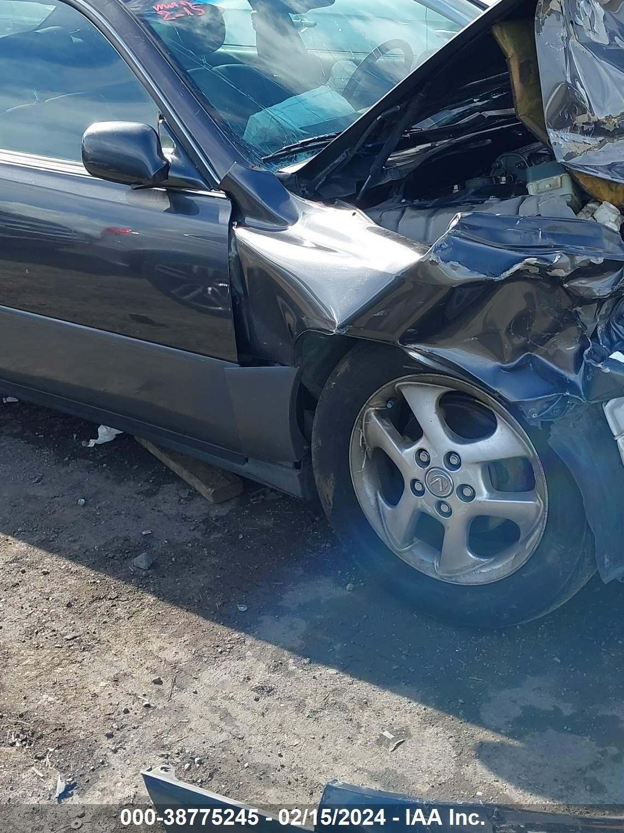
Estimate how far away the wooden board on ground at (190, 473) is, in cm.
383.0
